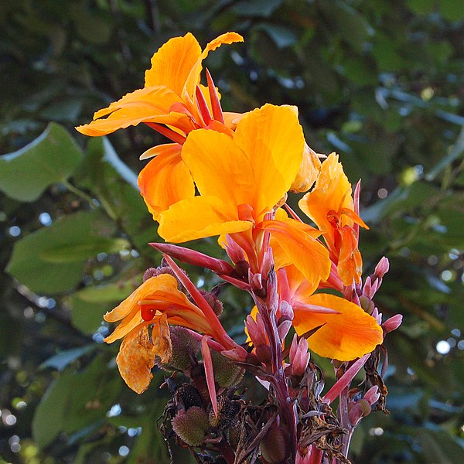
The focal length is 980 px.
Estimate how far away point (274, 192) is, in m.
0.559
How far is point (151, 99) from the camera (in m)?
0.589
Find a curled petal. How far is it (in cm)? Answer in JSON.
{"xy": [339, 329], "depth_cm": 58.6}
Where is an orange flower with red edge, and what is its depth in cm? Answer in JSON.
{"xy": [168, 116], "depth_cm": 57.5}
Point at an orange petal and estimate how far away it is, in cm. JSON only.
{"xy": [138, 111], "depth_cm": 58.5}
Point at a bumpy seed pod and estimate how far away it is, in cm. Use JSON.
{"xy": [182, 349], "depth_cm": 56.2}
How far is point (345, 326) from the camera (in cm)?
58.1
